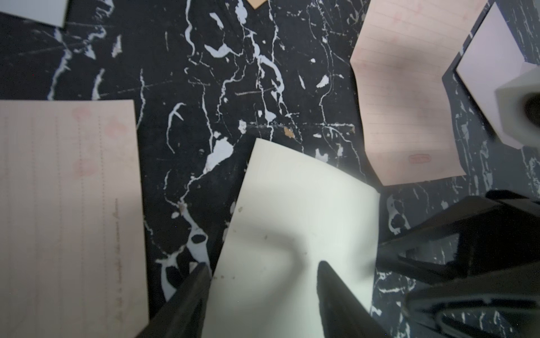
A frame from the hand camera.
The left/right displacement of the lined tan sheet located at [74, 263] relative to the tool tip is 8.2 cm to the left.
